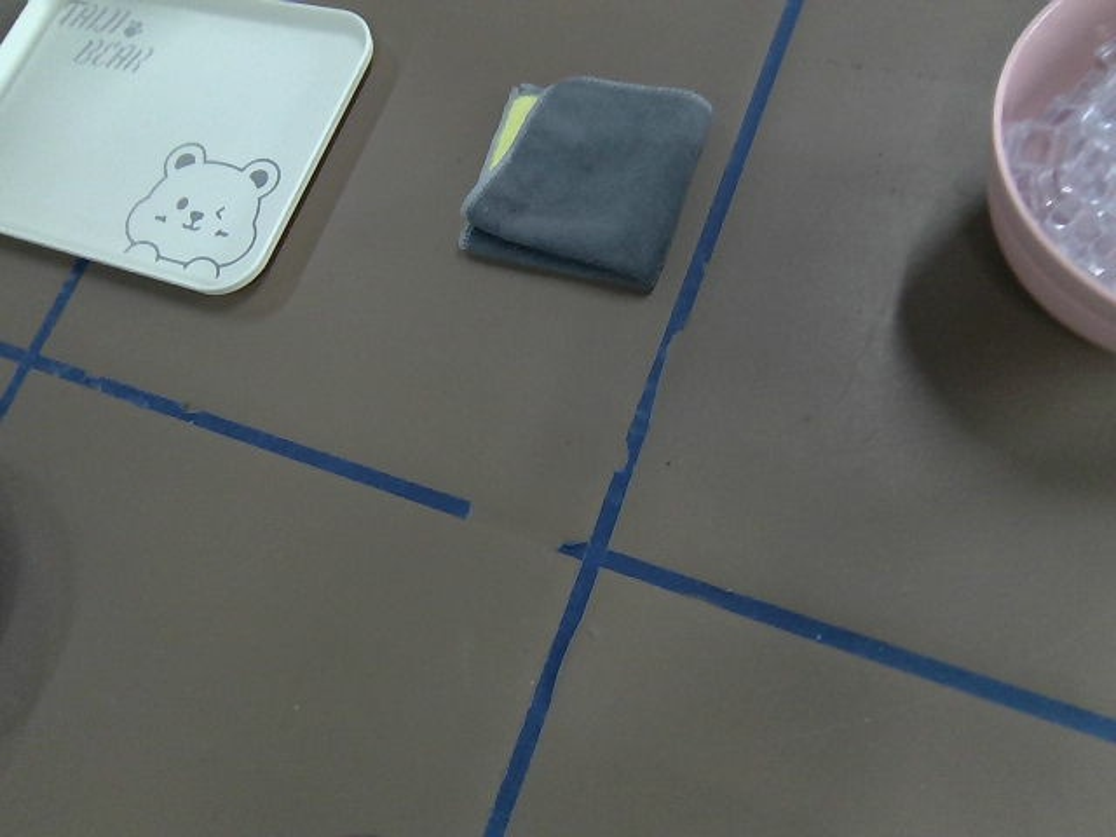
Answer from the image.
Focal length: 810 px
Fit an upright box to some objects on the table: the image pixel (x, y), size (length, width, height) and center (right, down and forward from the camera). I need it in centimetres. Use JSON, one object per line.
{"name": "gray folded cloth", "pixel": [583, 178], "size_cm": [12.4, 12.2, 2.2], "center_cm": [1.5, -14.2, 46.8]}

